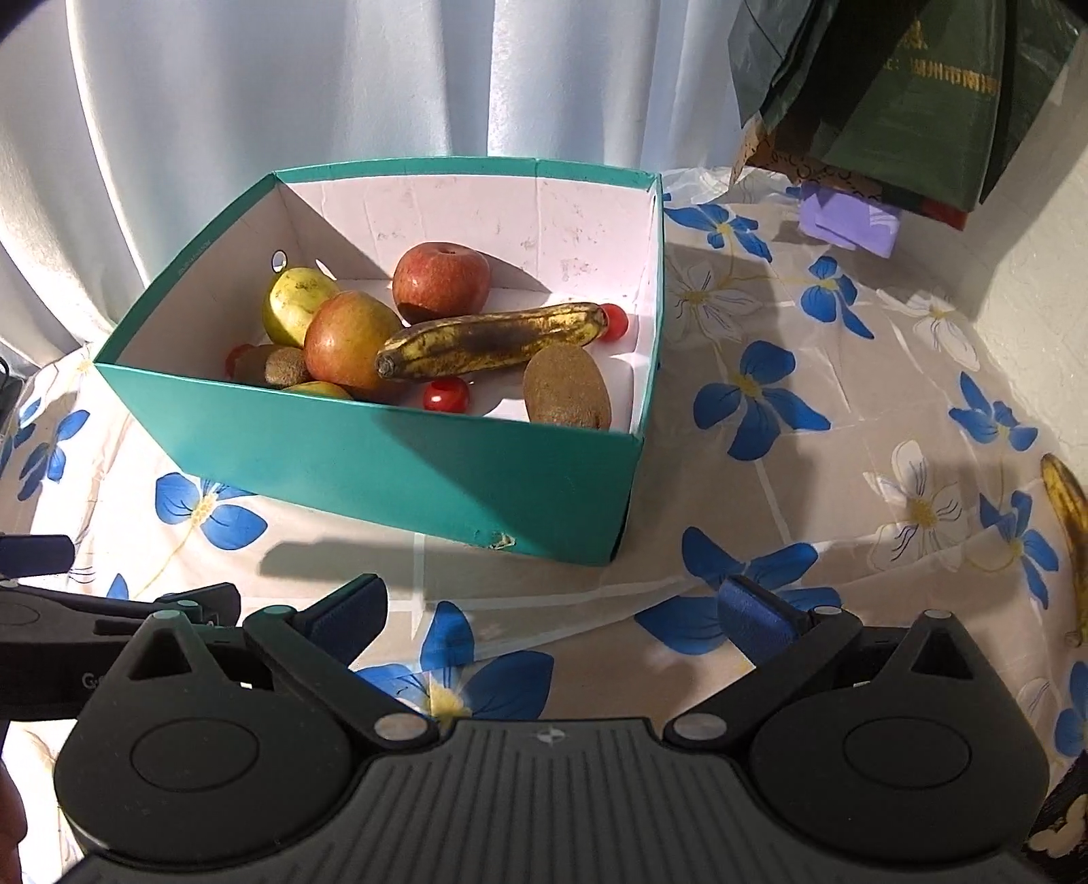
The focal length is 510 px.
The red apple near (440,281) and the small yellow fruit near (300,290) sit about 95 millimeters from each other.
The teal box near (561,231) and the curved banana near (440,348) sit about 131 millimeters from each other.
The range from the camera to the curved banana near (440,348) is 251 millimeters.
The curved banana near (440,348) measures 32 millimeters across.
